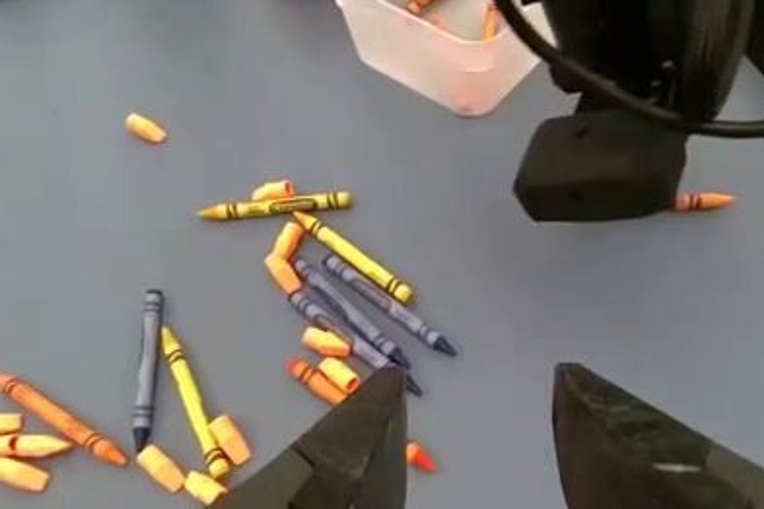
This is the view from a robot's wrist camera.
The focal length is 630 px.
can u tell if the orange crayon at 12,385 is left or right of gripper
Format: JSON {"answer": "left"}
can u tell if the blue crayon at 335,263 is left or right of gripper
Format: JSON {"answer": "left"}
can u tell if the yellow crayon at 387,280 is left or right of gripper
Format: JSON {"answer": "left"}
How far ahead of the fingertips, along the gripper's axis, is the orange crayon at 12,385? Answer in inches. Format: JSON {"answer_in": 7.8}
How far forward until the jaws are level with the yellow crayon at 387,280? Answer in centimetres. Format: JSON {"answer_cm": 23.2}
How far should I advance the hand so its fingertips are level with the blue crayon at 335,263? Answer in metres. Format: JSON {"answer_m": 0.244}
